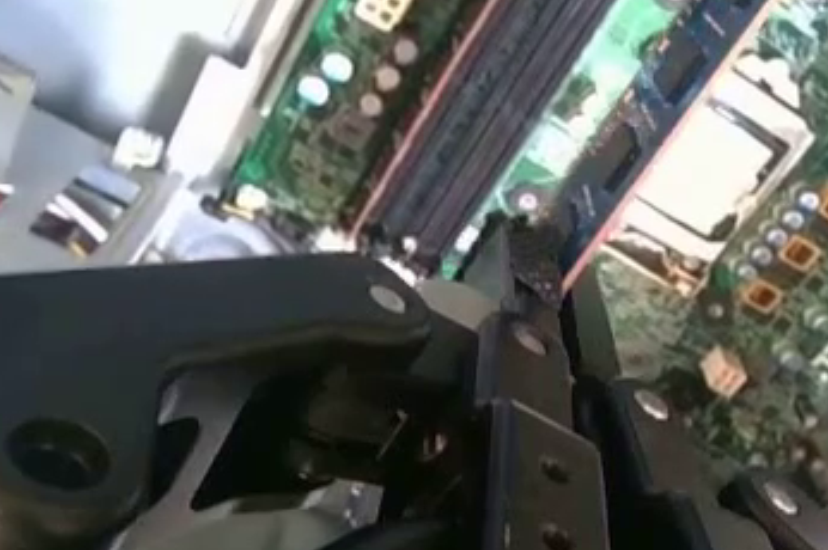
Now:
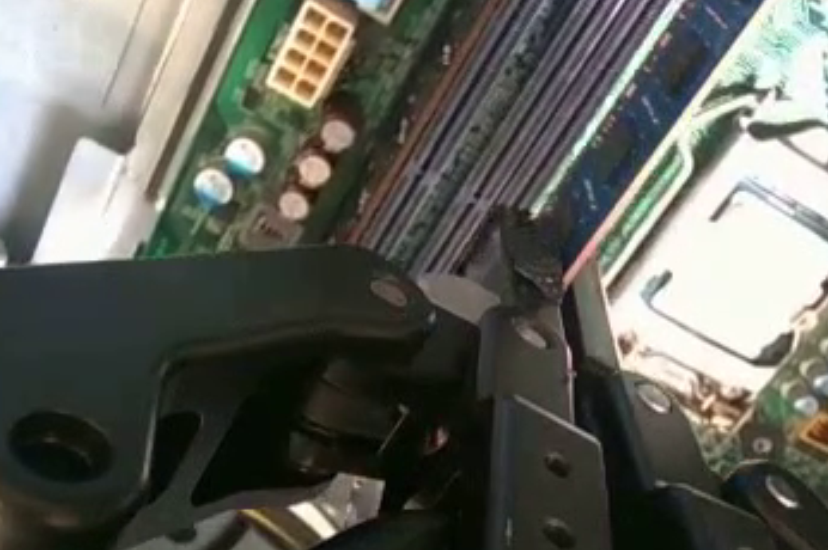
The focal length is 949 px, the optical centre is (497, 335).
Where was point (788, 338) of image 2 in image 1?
[732, 219]
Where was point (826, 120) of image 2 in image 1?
[757, 49]
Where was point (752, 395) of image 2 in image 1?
[707, 266]
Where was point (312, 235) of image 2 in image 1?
[382, 128]
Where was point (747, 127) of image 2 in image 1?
hidden
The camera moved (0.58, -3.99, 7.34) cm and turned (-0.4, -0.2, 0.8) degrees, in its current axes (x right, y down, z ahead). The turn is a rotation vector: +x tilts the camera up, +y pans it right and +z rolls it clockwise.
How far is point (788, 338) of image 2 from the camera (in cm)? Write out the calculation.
Same point in image 1: (732, 219)
Lens distortion: small
With the camera's turn undone = (732, 219) rotated by (0.4, 0.2, -0.8) degrees = (734, 209)
Disparity in y = 209 - 338 = -129 px
Pixels from centre = 209 - 335 = -126 px
Depth = (focal length * move down - pixels from centre * move ahead) / disparity = (949 * (-3.99) - (-126) * 7.34) / (-129) = (-3786.51 - (-924.84)) / (-129) = -2861.67 / (-129) = 22.2 cm
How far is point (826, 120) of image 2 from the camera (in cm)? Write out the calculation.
Same point in image 1: (757, 49)
Lens distortion: small
With the camera's turn undone = (757, 49) rotated by (0.4, 0.2, -0.8) degrees = (757, 38)
Disparity in y = 38 - 120 = -82 px
Pixels from centre = 38 - 335 = -297 px
Depth = (focal length * move down - pixels from centre * move ahead) / disparity = (949 * (-3.99) - (-297) * 7.34) / (-82) = (-3786.51 - (-2179.98)) / (-82) = -1606.53 / (-82) = 19.6 cm
